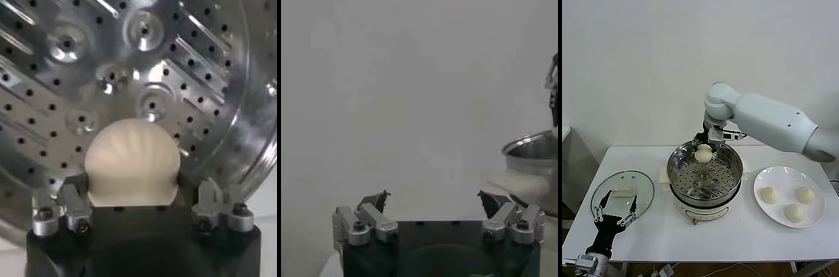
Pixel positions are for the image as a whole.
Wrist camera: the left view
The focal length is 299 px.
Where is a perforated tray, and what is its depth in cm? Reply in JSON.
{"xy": [107, 61], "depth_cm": 25.6}
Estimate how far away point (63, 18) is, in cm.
23.7
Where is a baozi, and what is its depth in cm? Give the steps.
Location: (132, 164)
Opposite edges: (84, 162), (180, 161)
Apparent size = √((180 − 84)² + (162 − 161)²) = 96 px
Physical size ≈ 7.3 cm
Distance = focal length × physical size / apparent size = 299 × 7.3 / 96 = 22.7 cm
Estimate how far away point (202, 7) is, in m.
0.25
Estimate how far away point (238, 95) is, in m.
0.28
